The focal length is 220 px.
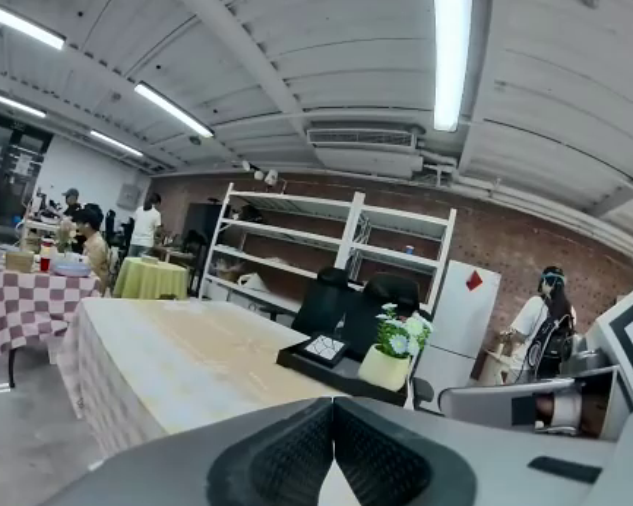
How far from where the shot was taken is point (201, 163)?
454.9cm

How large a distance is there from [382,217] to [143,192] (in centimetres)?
613.2

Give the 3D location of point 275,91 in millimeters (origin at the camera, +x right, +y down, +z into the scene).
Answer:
(-434, -1699, 2112)

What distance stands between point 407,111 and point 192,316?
7.954ft

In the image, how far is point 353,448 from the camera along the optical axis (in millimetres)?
66

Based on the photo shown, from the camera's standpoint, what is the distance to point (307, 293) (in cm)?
198.5

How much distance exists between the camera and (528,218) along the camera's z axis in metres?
2.12

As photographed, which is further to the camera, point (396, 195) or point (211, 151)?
point (211, 151)

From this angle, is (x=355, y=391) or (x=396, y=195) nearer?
(x=355, y=391)

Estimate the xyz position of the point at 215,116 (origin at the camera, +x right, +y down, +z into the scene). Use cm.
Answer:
(-147.0, -203.9, 295.2)

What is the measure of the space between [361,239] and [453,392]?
8.898ft

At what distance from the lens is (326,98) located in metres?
2.26

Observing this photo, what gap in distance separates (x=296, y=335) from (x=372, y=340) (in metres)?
0.60

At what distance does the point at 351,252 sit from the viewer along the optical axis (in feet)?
7.90

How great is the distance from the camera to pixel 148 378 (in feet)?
0.87

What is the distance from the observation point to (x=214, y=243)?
3042 millimetres

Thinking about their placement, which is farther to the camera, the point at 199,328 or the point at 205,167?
the point at 205,167

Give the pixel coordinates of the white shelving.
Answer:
(331, 231)
